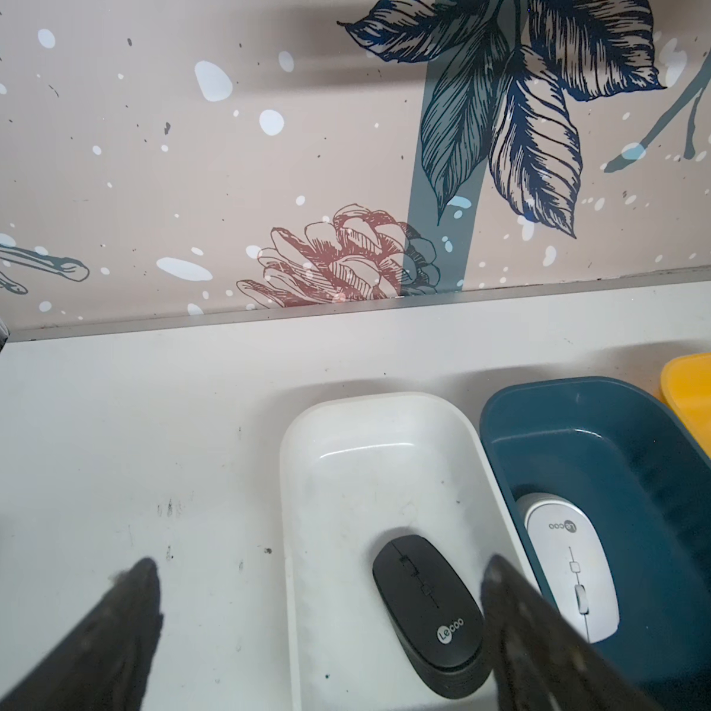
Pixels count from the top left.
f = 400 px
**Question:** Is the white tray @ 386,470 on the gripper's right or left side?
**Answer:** Right.

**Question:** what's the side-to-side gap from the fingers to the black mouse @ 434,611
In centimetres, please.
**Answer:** 8.1 cm to the right.

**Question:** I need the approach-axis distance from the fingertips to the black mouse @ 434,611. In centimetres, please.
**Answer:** 10.9 cm.

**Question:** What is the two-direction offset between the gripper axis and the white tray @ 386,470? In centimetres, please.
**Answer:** 6.4 cm to the right, then 17.7 cm down.

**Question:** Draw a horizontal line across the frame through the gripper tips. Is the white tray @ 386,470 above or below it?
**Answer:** Above.

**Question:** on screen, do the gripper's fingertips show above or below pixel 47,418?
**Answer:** Below.

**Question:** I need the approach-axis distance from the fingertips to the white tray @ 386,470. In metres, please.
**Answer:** 0.224 m.

